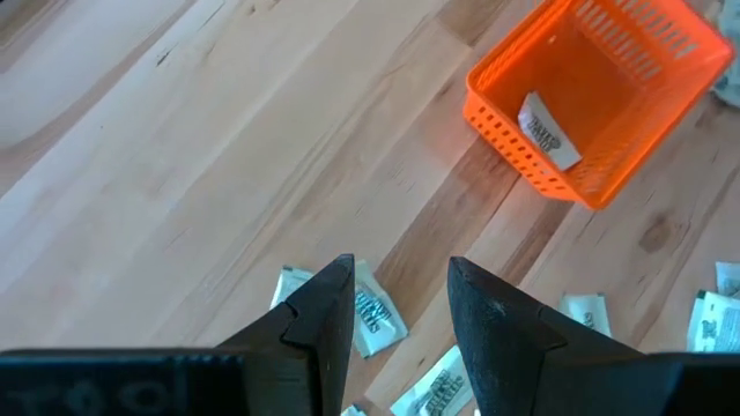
**Question:** Relative to the pale sweetener packet @ x=582, y=306, is the white packet @ x=538, y=125 up or down in the image?
**Answer:** Up

**Question:** As seen in this image, should the gripper go up or down to move toward the bright-orange plastic bin @ x=620, y=59?
**Answer:** Up

**Question:** Alignment check: must the bright-orange plastic bin @ x=620, y=59 move left or right in the picture to be in line with the fixed gripper?
**Answer:** Left

**Question:** To keep away from the pale sweetener packet @ x=582, y=306, should the gripper head left or head right?
**Answer:** Left

**Question:** Say right or left: which way should the white packet @ x=538, y=125 move to be centred horizontally in this photo?
**Answer:** Left

